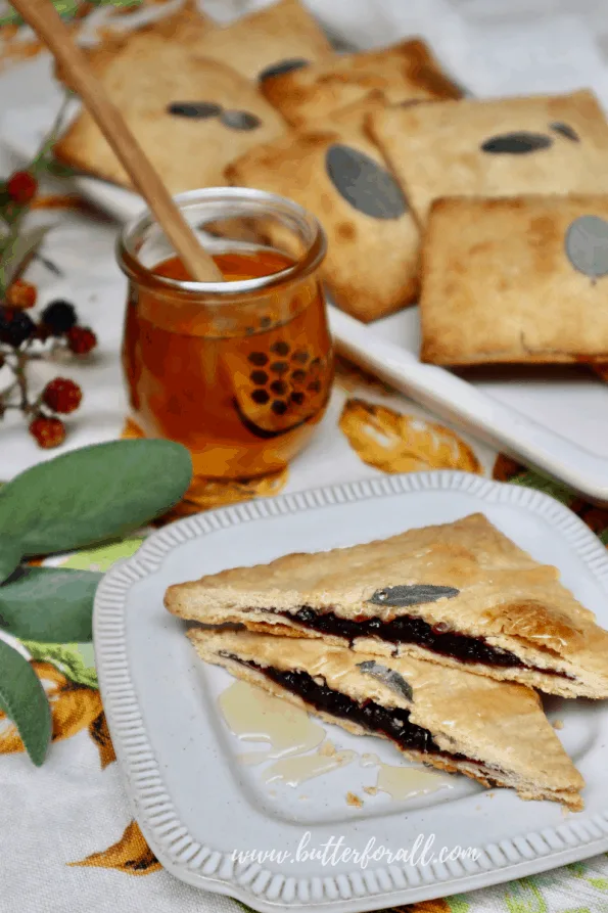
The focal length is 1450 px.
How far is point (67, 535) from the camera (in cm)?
45.6
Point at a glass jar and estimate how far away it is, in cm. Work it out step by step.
Location: (230, 332)
Edges: (228, 187), (230, 477)
Size in pixels = √((230 − 228)² + (477 − 187)²) = 290 px
Physical size ≈ 9.4 cm
Distance = focal length × physical size / size in pixels = 1450 × 9.4 / 290 = 47.0 cm
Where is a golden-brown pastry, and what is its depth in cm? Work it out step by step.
Location: (410, 709)
Edges: (189, 632), (581, 779)
Size in pixels = √((581 − 189)² + (779 − 632)²) = 419 px
Physical size ≈ 11.5 cm
Distance = focal length × physical size / size in pixels = 1450 × 11.5 / 419 = 39.8 cm
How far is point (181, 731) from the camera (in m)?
0.39
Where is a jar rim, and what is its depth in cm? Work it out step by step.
Location: (231, 285)
Edges: (117, 255), (323, 234)
Size in pixels = √((323 − 117)² + (255 − 234)²) = 207 px
Physical size ≈ 6.7 cm
Distance = focal length × physical size / size in pixels = 1450 × 6.7 / 207 = 46.9 cm
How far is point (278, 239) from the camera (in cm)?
49.8
